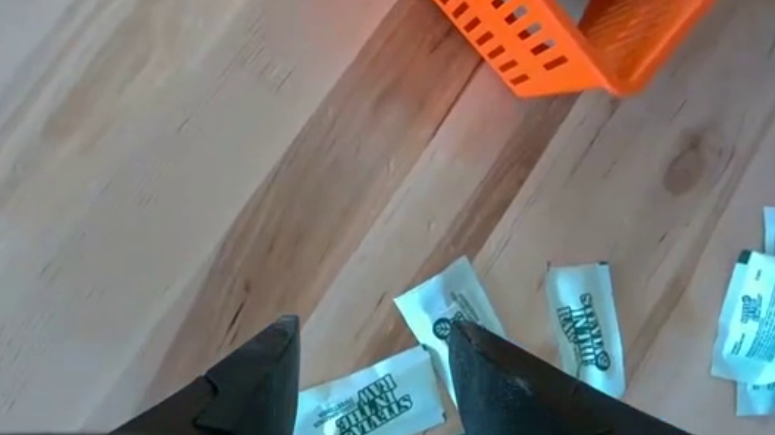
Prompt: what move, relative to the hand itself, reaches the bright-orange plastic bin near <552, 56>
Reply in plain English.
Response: About 61 mm to the right, 66 mm up and 77 mm forward.

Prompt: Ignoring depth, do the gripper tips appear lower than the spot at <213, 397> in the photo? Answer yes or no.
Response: No.

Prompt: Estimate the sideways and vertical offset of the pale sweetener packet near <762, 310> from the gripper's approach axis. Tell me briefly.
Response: Move 193 mm to the right and 44 mm down.

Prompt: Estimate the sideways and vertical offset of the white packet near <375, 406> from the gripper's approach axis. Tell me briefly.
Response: Move 4 mm to the right and 62 mm down.

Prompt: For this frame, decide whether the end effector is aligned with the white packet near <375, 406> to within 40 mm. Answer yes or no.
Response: no

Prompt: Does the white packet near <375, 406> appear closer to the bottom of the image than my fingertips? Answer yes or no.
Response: Yes.

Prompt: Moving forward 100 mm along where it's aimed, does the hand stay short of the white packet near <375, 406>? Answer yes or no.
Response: no

